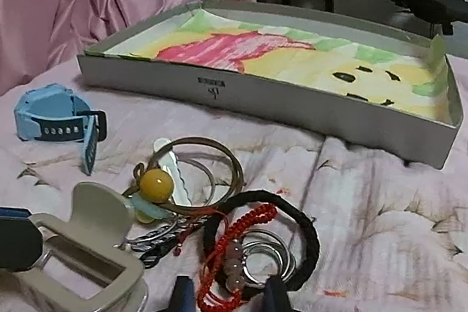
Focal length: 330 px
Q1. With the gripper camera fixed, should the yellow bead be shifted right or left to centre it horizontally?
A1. Right.

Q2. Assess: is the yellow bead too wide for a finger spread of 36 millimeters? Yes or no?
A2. No.

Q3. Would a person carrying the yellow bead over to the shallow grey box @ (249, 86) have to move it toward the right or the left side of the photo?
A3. Right.

